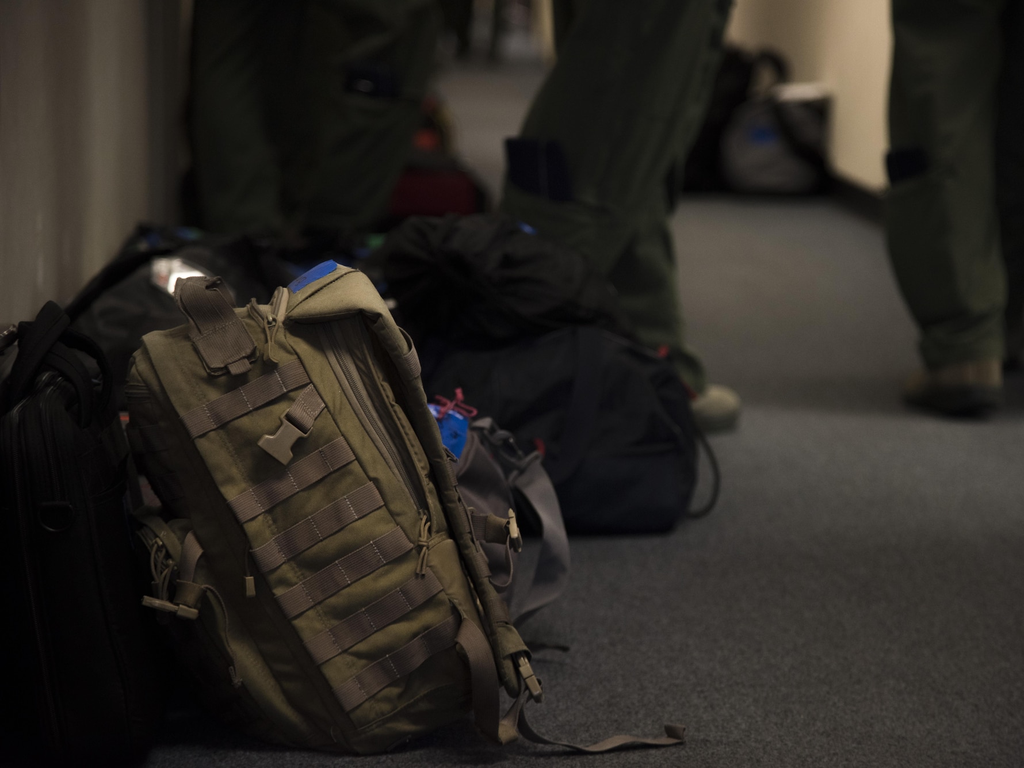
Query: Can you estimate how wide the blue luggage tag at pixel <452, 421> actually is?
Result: About 0.05 meters across.
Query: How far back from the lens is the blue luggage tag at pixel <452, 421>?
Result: Somewhere near 2.06 meters.
